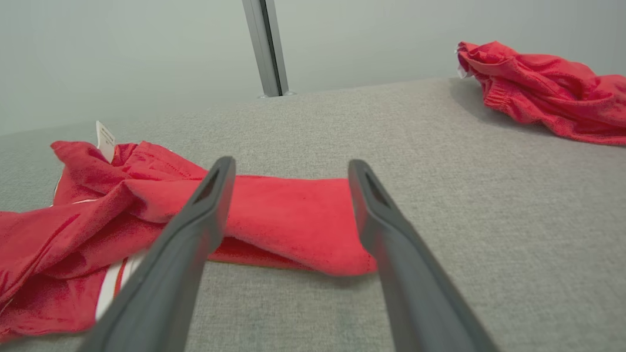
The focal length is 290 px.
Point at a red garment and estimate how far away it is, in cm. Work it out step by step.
Location: (555, 93)
Opposite edges: (548, 129), (568, 61)
Span in pixels = √((568 − 548)² + (129 − 61)²) = 71 px
Physical span ≈ 6.3 cm
Distance from the camera = focal length × physical span / span in pixels = 290 × 6.3 / 71 = 25.7 cm
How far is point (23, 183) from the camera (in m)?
0.307
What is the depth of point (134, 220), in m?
0.189
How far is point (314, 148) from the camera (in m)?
0.275
